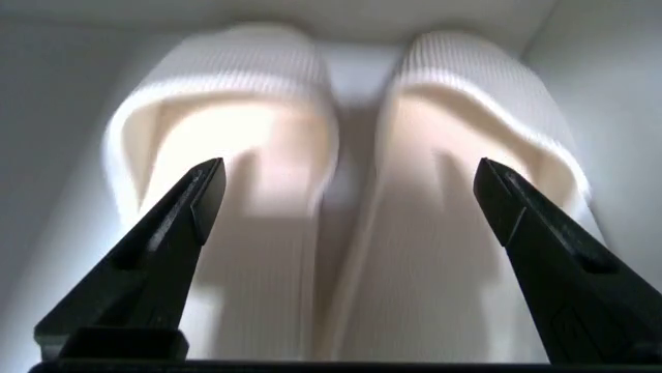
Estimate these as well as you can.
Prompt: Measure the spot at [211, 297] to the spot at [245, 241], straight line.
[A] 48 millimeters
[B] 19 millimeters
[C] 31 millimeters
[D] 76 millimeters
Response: C

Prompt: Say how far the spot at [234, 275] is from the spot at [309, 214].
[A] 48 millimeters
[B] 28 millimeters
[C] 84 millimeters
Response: A

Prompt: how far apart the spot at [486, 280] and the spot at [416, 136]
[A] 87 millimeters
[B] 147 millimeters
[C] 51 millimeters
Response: A

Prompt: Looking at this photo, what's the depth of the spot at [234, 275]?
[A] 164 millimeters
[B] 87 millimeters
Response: A

